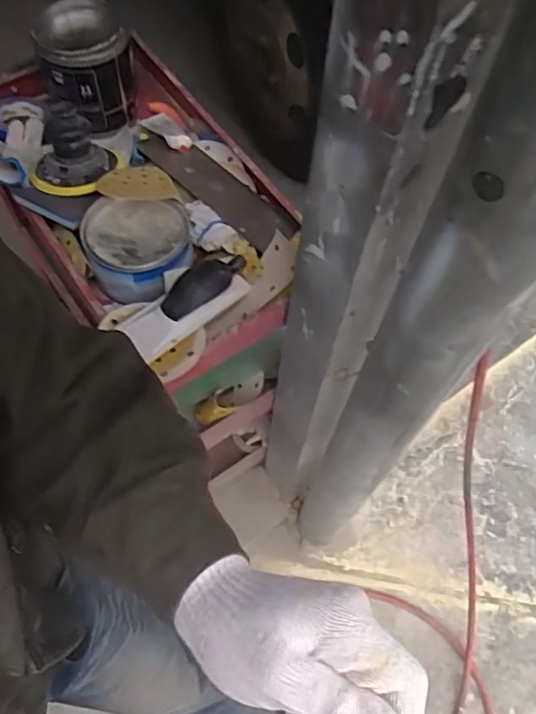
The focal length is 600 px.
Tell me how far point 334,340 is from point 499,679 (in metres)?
1.040

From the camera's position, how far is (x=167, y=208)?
2.922ft

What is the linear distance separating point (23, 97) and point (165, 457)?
0.927 m

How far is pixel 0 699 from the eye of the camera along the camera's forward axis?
0.361 meters

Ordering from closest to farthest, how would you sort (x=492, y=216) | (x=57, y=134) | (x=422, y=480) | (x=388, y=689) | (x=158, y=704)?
(x=388, y=689)
(x=492, y=216)
(x=158, y=704)
(x=57, y=134)
(x=422, y=480)

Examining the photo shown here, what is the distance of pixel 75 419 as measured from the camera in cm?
38.1

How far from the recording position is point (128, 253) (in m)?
0.860

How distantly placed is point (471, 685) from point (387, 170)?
125.1 centimetres

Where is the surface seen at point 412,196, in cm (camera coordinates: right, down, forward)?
(13.7, -15.1, 57.0)

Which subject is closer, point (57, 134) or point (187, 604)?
point (187, 604)

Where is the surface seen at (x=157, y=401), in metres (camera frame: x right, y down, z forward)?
(-0.078, 0.031, 0.419)

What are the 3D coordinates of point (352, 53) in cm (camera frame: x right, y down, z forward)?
(6.4, -23.2, 46.4)

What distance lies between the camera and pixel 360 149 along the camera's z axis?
0.520 meters

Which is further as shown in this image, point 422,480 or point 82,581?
point 422,480

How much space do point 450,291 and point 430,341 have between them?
0.277 ft

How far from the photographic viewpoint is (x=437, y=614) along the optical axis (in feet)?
4.555

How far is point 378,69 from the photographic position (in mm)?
451

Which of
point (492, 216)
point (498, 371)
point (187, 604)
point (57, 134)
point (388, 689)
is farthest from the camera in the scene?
point (498, 371)

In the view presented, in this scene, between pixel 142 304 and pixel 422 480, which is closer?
pixel 142 304

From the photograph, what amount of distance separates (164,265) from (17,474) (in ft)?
1.663

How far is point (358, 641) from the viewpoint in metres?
0.273

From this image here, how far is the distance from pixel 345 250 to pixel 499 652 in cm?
115.9

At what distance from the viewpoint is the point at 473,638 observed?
1348 mm
